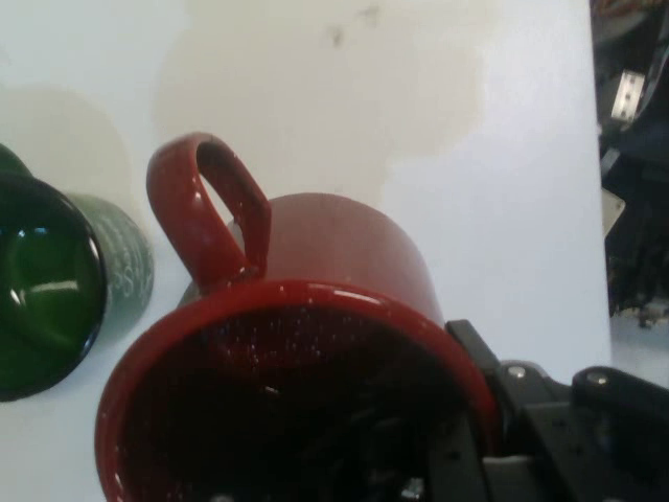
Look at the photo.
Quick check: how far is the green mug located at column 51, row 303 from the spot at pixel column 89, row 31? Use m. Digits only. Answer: 0.140
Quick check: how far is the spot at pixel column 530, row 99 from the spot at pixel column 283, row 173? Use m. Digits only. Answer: 0.129
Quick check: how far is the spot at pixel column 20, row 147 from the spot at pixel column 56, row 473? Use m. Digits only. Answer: 0.171
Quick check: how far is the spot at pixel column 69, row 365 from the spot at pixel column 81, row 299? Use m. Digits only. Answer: 0.078
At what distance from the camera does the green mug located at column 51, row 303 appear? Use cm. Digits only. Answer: 32.8
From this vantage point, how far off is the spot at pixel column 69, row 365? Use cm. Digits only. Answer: 25.6
